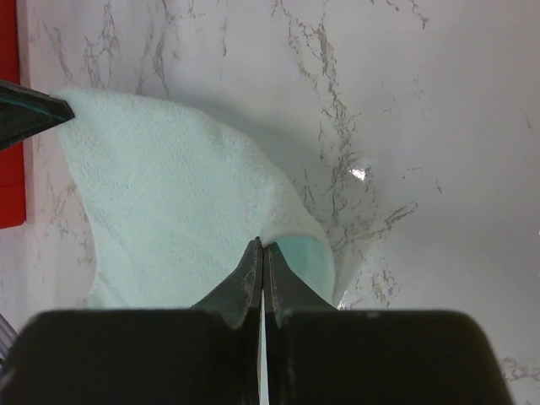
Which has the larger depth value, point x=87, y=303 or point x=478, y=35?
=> point x=87, y=303
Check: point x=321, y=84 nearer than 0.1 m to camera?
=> no
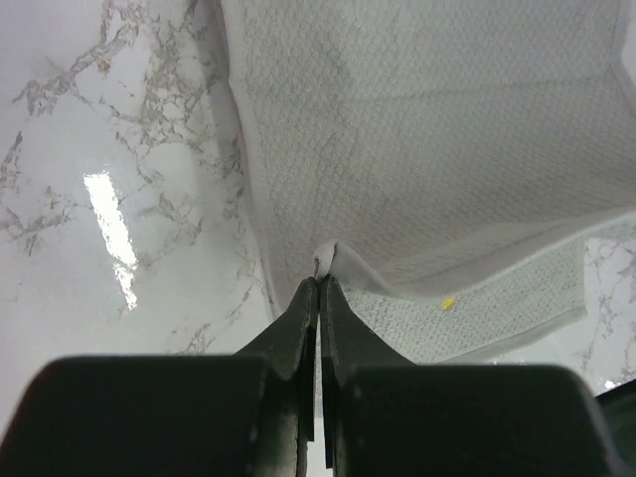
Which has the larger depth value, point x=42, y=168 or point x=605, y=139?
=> point x=605, y=139
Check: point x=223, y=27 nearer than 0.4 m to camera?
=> yes
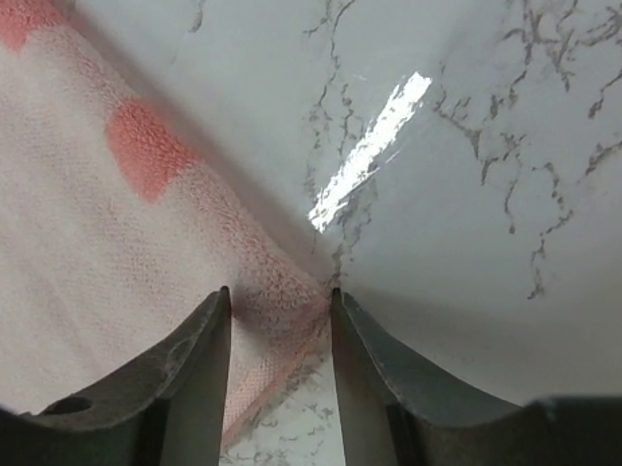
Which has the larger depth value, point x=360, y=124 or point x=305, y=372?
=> point x=305, y=372
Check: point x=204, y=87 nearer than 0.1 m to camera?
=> no
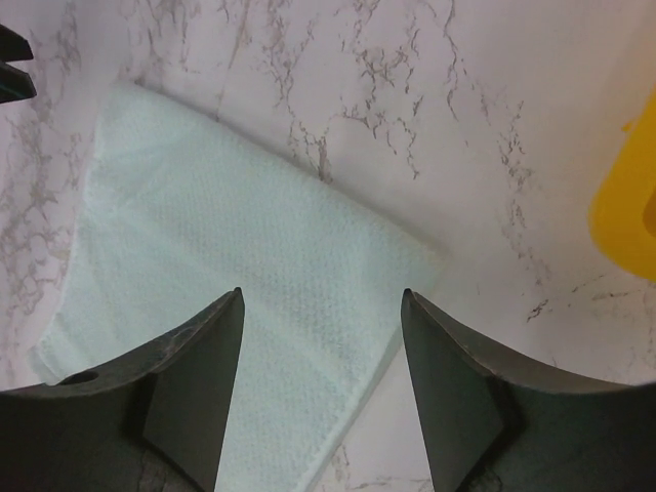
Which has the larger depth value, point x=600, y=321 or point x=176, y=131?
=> point x=176, y=131
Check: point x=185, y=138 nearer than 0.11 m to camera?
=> no
